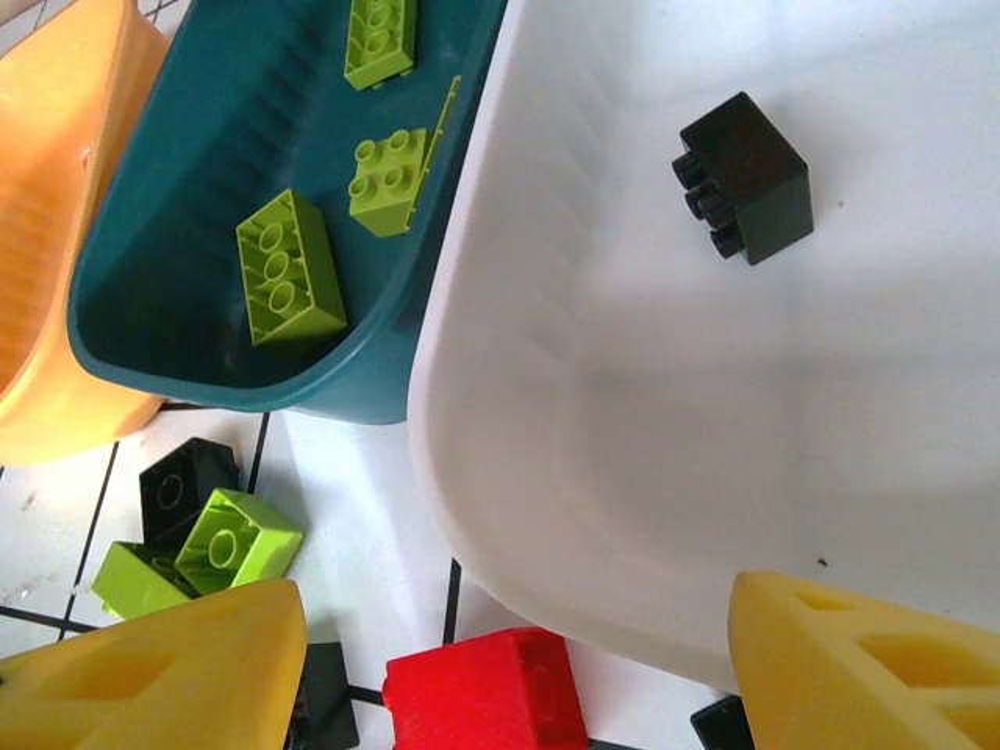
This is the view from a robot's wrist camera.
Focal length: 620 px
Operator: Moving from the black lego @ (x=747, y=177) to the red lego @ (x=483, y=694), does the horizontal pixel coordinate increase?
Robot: no
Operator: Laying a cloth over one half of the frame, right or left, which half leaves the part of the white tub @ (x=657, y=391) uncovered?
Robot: left
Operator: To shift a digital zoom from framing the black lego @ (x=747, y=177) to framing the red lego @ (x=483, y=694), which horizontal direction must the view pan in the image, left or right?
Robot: left
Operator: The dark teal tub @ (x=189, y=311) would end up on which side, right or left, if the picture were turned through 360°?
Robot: left
